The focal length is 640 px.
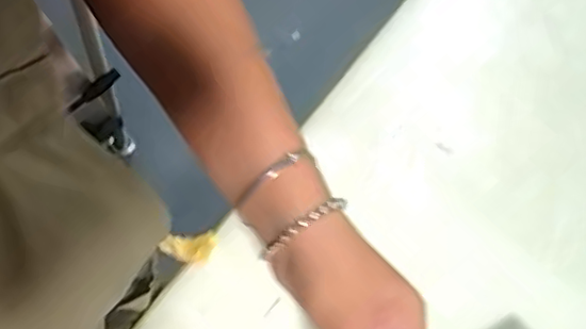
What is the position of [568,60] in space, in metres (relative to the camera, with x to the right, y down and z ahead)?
(0.246, -0.093, 0.572)

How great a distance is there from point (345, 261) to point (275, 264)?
44mm

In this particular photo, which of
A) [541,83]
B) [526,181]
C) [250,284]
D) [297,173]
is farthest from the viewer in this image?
[541,83]

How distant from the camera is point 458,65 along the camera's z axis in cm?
57.4

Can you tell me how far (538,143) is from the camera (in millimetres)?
529

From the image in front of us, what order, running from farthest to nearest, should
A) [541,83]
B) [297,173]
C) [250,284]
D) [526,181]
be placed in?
[541,83]
[526,181]
[250,284]
[297,173]

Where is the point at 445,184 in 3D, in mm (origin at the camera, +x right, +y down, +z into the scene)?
(121, 16, 503)

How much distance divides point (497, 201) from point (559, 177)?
0.193ft

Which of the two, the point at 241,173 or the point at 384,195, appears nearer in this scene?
the point at 241,173

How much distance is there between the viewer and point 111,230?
20.2cm

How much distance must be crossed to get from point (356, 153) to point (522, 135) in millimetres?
140

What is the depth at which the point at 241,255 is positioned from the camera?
1.484 feet

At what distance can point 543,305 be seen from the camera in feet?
1.467

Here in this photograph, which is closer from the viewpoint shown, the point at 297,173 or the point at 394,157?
the point at 297,173

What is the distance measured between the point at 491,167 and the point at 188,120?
0.272 m

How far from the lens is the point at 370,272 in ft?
1.062

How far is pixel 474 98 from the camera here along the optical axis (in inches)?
21.87

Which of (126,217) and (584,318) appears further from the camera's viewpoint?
(584,318)

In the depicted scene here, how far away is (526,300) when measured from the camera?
44.9 cm

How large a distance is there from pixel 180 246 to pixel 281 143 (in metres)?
0.164

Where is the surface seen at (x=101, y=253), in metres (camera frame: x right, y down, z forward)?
(-0.061, 0.029, 0.203)

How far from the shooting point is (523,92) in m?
0.557

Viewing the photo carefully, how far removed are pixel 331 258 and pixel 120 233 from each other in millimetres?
137
